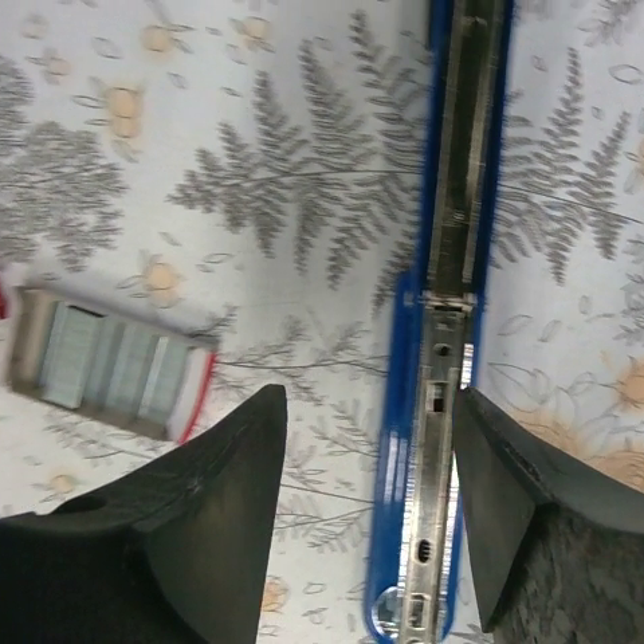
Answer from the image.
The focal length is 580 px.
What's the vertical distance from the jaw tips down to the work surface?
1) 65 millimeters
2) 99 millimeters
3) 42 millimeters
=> 1
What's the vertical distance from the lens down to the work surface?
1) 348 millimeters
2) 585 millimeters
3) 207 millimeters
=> 3
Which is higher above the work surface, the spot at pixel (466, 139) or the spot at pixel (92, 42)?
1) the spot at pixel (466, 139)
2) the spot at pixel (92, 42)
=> 1
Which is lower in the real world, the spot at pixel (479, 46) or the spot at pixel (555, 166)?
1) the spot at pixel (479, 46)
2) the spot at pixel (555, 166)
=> 2
